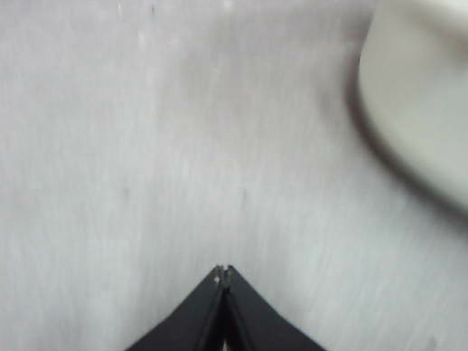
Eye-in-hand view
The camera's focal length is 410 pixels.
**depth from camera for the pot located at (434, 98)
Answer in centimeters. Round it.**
21

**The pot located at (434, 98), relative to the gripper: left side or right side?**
right

